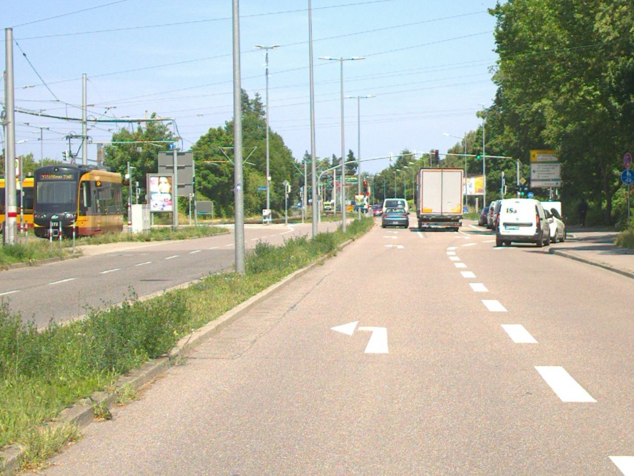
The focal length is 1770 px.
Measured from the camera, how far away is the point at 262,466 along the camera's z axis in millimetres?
10481

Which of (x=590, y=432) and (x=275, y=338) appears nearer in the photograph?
(x=590, y=432)

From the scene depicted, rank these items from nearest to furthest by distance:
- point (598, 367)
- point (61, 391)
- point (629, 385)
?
point (61, 391)
point (629, 385)
point (598, 367)

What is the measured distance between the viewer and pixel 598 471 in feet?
33.4

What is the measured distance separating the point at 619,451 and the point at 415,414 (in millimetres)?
2324

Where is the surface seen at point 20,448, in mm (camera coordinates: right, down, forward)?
(-1694, 1197, 10224)

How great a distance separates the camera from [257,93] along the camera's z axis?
32494 mm

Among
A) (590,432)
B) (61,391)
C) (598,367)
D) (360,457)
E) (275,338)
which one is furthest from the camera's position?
(275,338)

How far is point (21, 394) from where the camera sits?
42.5 feet

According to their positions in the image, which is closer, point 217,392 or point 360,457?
point 360,457

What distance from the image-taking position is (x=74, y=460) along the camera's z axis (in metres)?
10.6

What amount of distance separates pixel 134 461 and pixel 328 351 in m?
7.81

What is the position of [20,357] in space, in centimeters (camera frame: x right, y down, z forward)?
(-232, 93, 1398)

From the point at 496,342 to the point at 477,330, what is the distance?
1.71 m

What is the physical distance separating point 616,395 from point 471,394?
1169mm

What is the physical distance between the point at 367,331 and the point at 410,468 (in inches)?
433

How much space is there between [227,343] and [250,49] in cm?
1404

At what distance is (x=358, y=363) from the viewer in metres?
17.1

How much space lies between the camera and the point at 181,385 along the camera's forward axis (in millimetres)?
14893

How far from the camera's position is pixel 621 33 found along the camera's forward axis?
7446 centimetres

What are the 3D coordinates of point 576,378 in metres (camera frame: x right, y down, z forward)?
(2.30, 1.24, 15.66)

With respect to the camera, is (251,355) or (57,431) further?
(251,355)

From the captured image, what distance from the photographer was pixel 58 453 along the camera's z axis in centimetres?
1039
